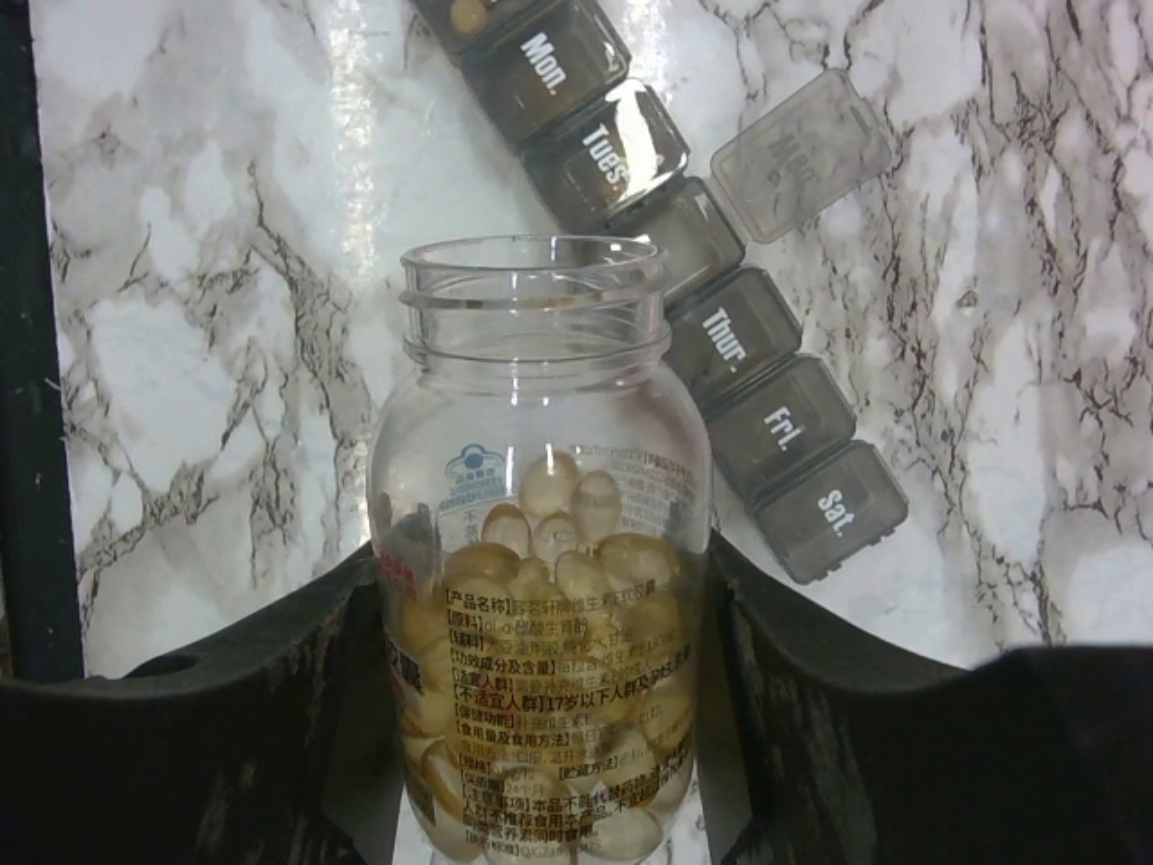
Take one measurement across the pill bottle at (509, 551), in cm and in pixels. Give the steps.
Real size ≈ 4.7 cm
Opposite edges: (375, 551), (705, 551)
Size in the image = 705 - 375 = 330 px
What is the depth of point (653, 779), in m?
0.103
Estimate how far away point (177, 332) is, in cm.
20.9
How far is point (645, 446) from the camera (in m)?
0.095
